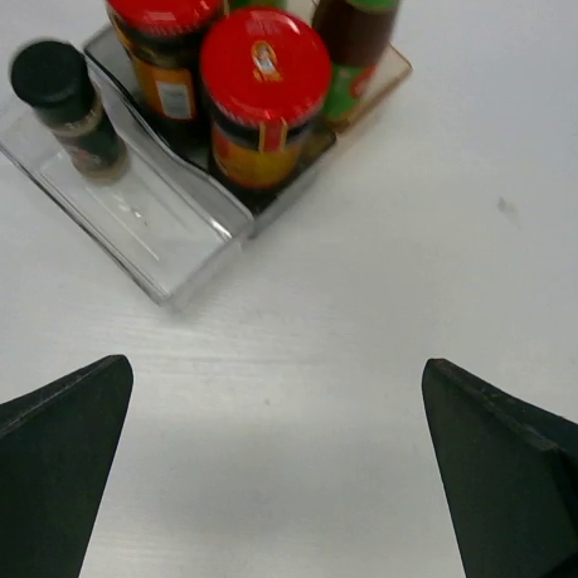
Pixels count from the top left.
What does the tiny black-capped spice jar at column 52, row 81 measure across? Probably around 3.5 cm.
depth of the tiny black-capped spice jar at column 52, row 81 About 25.9 cm.
